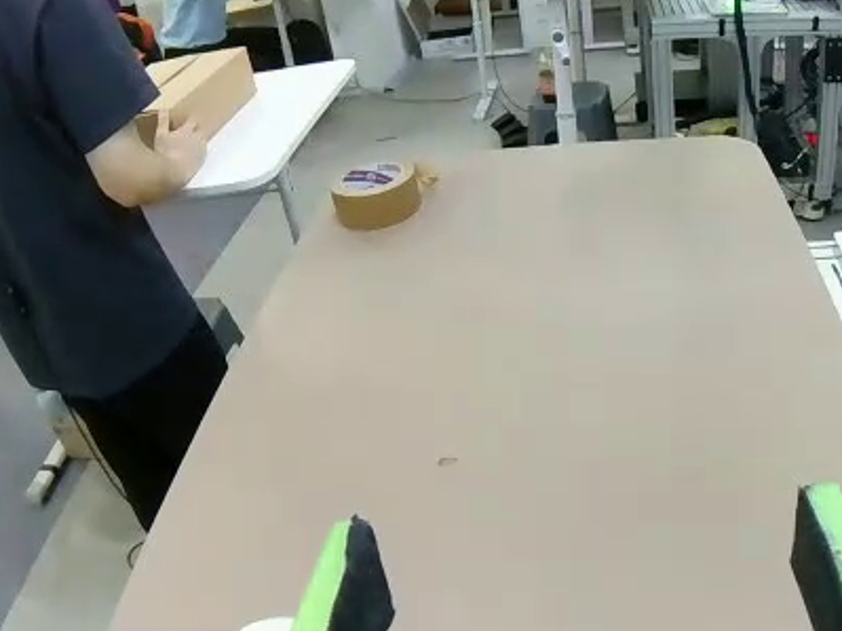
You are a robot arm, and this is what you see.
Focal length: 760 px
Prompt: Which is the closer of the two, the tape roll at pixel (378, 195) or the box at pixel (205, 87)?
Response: tape roll

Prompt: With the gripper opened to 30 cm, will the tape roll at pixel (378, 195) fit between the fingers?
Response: Yes.

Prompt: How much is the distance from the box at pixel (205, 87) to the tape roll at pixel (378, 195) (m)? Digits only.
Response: 0.631

